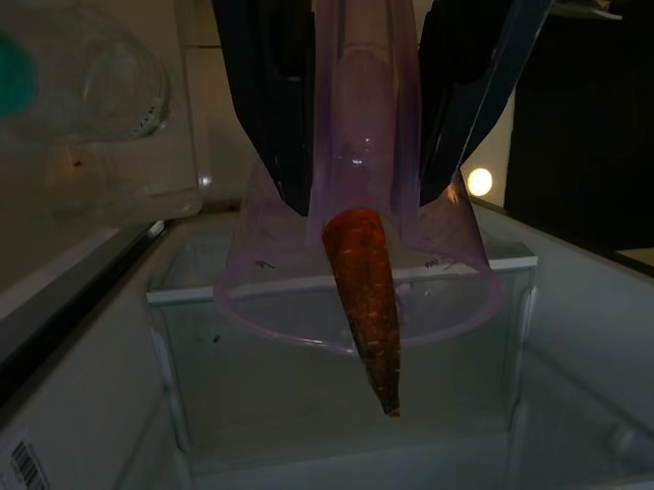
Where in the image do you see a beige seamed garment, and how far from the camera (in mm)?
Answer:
Not in the image.
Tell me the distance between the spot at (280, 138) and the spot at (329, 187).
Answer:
Around 21 millimeters.
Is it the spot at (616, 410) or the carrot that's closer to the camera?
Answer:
The carrot.
